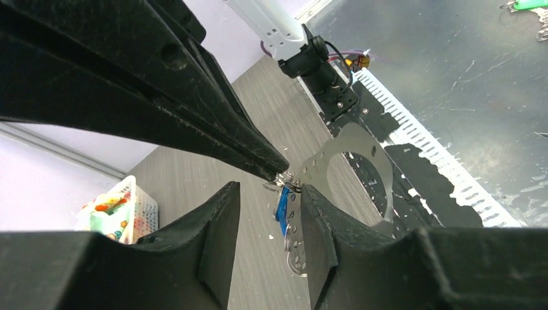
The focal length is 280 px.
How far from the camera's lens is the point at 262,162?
0.134 metres

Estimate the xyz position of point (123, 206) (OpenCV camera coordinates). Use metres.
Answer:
(-0.365, 0.121, 0.676)

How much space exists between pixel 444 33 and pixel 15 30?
0.593m

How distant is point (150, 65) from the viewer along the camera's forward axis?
0.088 metres

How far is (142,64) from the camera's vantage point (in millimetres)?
86

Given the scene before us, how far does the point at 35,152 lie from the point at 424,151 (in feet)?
3.332

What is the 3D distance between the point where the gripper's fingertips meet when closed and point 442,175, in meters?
0.343

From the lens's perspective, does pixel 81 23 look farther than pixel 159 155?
No

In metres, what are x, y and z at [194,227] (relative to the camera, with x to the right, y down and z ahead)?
(-0.025, 0.022, 0.087)

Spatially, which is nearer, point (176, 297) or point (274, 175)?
point (176, 297)

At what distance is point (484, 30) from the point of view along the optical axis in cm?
45.0

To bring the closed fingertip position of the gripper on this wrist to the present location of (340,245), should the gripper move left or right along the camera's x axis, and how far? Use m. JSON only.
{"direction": "right", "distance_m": 0.019}

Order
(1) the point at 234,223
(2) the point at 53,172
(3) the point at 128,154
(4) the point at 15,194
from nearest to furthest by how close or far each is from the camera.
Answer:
(1) the point at 234,223 → (4) the point at 15,194 → (2) the point at 53,172 → (3) the point at 128,154

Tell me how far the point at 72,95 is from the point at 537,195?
1.459 ft

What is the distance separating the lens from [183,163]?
80.4cm

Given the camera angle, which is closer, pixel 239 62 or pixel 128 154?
pixel 239 62

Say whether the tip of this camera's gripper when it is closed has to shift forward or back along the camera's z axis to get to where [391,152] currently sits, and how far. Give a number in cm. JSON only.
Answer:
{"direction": "forward", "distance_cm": 30.2}

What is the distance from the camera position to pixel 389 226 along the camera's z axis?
40.3 centimetres

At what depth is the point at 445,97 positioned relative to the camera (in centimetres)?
44.0

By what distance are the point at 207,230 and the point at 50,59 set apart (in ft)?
0.199

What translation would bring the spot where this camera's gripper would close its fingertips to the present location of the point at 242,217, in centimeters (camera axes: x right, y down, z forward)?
(-6.2, 10.9, 42.9)

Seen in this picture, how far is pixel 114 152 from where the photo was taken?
3.102 feet

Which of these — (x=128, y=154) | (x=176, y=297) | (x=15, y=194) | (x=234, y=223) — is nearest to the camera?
(x=176, y=297)

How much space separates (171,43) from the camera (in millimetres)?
90

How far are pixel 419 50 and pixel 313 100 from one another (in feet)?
0.721

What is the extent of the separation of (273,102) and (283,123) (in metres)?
0.085

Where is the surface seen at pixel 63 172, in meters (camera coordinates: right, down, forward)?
(-0.651, 0.049, 0.857)
